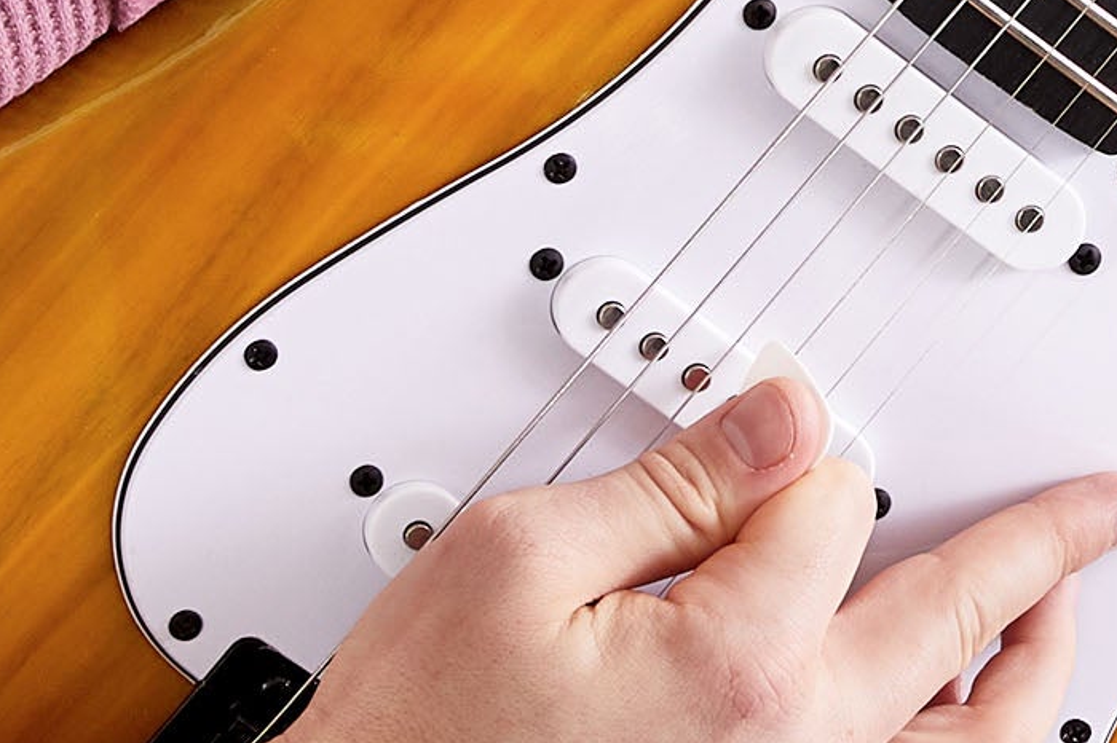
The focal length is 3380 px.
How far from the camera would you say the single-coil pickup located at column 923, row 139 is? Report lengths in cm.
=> roughly 67.2cm
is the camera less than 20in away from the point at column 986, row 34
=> no
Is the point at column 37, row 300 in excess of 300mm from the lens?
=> yes
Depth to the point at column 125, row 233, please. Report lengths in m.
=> roughly 0.671m
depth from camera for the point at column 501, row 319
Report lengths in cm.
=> roughly 67.5cm
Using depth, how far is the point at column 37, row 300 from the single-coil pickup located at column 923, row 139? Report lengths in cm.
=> roughly 17.9cm
